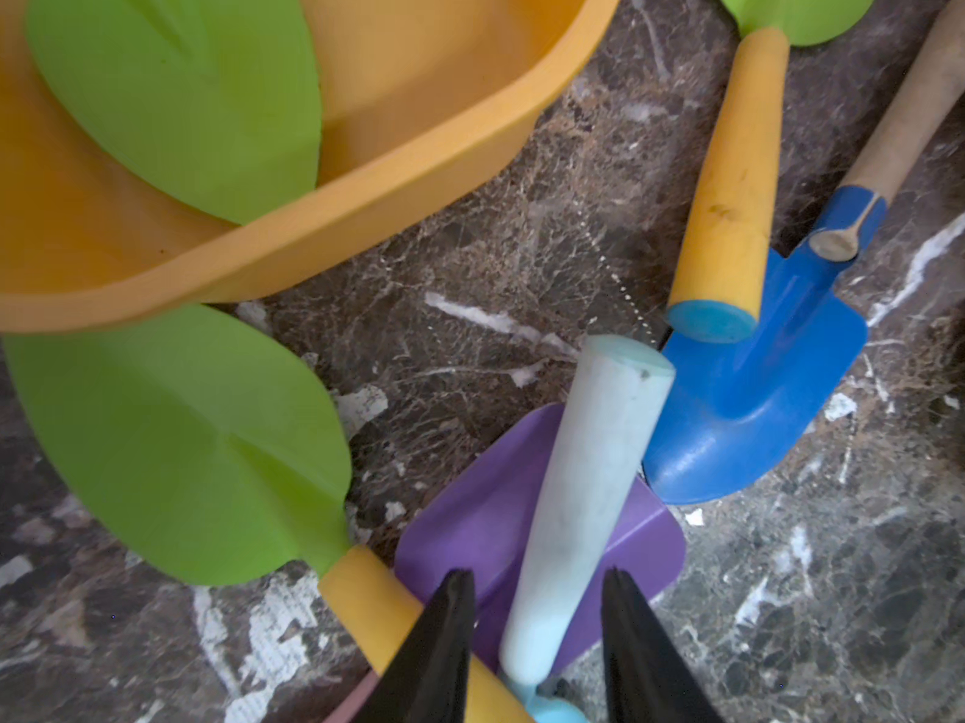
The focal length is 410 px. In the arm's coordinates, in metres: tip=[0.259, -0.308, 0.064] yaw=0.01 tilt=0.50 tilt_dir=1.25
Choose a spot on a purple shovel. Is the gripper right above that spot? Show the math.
Purple shovel: pixel (484, 508)
Where the gripper would land: (520, 537)
Offset right in the picture ~ -0.011 m
Offset up in the picture ~ 0.006 m
Picture right, in the arm's axes = (cos(yaw), sin(yaw)) = (cos(0.01), sin(0.01)) = (1.000, 0.010)
Picture up, in the arm's axes = (-sin(yaw), cos(yaw)) = (-0.010, 1.000)
Move = offset right * picture right + offset up * picture up = -0.011 * (1.000, 0.010) + 0.006 * (-0.010, 1.000) = (-0.011, 0.006) m
New position = tip + move = (0.259, -0.308) + (-0.011, 0.006) = (0.248, -0.302) m
Length of the move = sqrt((-0.011)**2 + 0.006**2) = 0.013 m
Lined up (within 0.02 m)? 0.013 < 0.02, so yes
